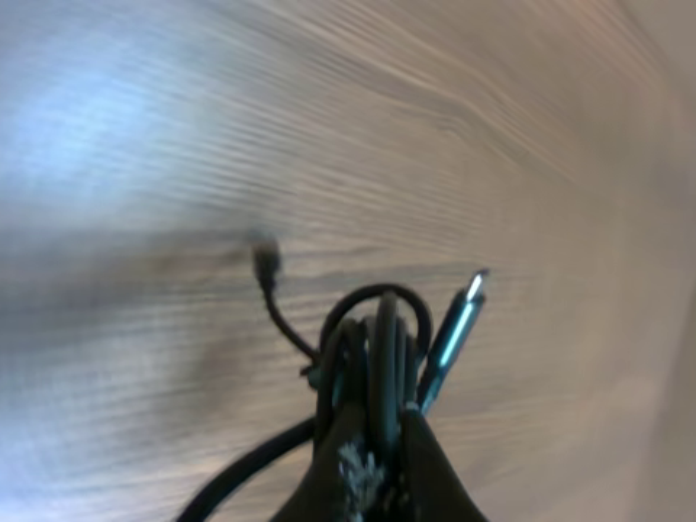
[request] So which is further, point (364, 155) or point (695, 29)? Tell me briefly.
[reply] That's point (695, 29).
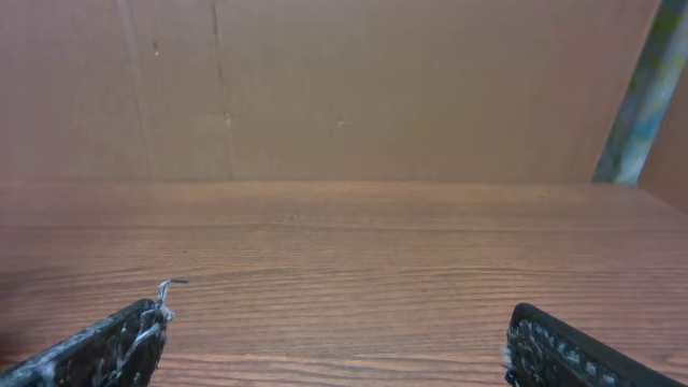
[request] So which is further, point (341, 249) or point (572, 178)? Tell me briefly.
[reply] That's point (572, 178).
